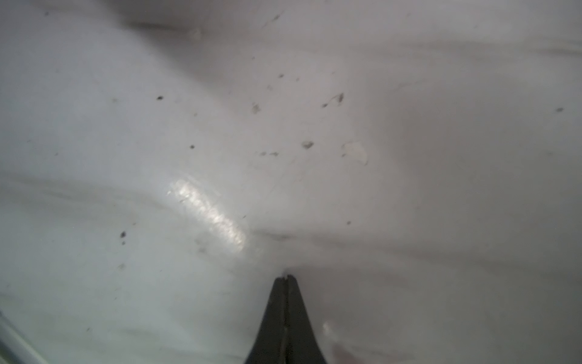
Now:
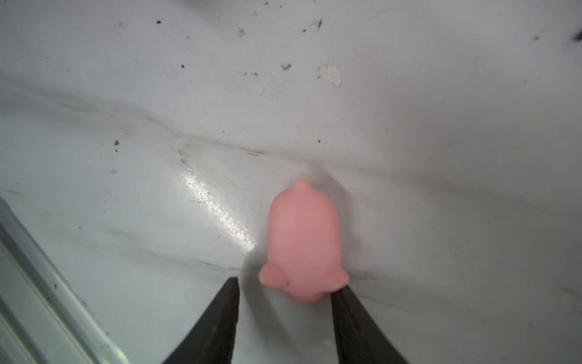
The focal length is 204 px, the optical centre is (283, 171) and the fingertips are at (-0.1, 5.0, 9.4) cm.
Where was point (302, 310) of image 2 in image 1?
out of view
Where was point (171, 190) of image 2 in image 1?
[190, 283]
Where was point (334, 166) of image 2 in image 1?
[366, 247]
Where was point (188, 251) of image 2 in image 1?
[215, 345]
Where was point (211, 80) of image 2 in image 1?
[225, 162]
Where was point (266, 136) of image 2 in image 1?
[292, 219]
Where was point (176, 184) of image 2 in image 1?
[196, 276]
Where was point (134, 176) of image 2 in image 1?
[146, 270]
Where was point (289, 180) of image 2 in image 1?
[319, 265]
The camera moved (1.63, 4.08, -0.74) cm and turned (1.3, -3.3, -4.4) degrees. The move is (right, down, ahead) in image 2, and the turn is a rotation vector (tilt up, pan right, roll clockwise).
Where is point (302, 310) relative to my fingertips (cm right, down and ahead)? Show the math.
Match in image 1: out of view, so can't triangulate
Estimated depth: about 10.1 cm
Right of the camera: about 0.9 cm
Down from the camera: about 6.5 cm
Offset = (right, down, depth) - fingertips = (0.9, 6.5, 10.1) - (-0.1, 5.0, 9.4) = (1.0, 1.5, 0.7) cm
Would closing now pinch that exact spot? maybe
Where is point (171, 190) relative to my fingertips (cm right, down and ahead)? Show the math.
Match in image 1: (190, 283)
Lens distortion: small
Without the rotation = (190, 283) rotated by (-1.3, 3.3, 4.4) degrees = (195, 279)
Parallax in y = 279 - 190 = 89 px
Pixels from centre = 279 - 171 = 108 px
Depth = (focal length * move down - pixels from centre * move ahead) / parallax = (204 * 4.08 - 108 * (-0.74)) / 89 = (832.32 - (-79.92)) / 89 = 912.24 / 89 = 10.2 cm
Right of the camera = (x - centre x) * depth / focal length = (171 - 283) * 10.2 / 204 = -5.6 cm
Down from the camera = (y - centre y) * depth / focal length = (190 - 171) * 10.2 / 204 = 0.9 cm
Offset = (right, down, depth) - fingertips = (-5.6, 0.9, 10.2) - (-0.1, 5.0, 9.4) = (-5.5, -4.1, 0.8) cm
Would closing now pinch that exact spot? no
